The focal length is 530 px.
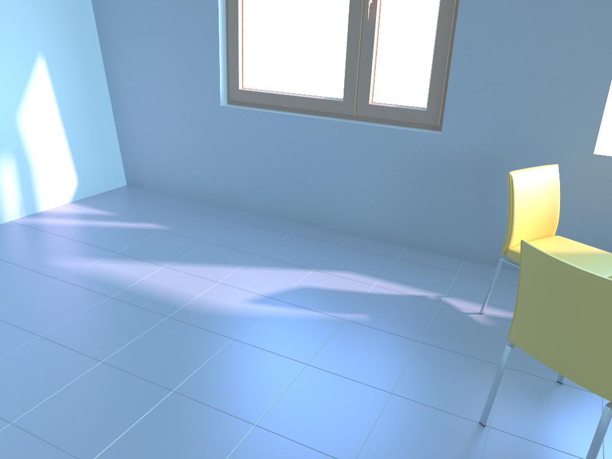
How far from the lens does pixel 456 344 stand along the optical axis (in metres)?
2.29

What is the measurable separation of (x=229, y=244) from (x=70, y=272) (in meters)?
0.89

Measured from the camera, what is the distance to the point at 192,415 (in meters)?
1.82

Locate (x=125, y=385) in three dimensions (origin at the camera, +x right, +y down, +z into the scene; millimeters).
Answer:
(-664, 576, 1952)

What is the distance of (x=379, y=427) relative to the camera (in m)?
1.80

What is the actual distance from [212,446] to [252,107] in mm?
2358

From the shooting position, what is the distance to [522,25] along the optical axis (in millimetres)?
2587

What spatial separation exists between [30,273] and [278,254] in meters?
1.31

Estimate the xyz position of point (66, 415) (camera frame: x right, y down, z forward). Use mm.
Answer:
(-814, 631, 1798)

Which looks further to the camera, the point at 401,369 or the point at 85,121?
the point at 85,121

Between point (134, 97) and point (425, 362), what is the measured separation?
2.84m

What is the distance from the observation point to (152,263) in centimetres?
290

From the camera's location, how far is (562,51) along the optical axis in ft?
8.35

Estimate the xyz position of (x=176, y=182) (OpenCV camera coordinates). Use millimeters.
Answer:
(-957, -347, 3921)

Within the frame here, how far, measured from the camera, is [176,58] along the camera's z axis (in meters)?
3.57

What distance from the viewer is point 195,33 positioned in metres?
3.44

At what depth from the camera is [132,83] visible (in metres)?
3.81

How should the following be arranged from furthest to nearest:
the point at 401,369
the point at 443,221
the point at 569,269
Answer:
the point at 443,221 > the point at 401,369 > the point at 569,269

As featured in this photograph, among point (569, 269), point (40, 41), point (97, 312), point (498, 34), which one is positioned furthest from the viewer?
point (40, 41)

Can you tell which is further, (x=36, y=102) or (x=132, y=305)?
(x=36, y=102)

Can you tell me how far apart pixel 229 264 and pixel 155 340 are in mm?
783

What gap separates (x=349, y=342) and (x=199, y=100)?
6.89 feet

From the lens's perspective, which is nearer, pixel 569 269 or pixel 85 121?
pixel 569 269
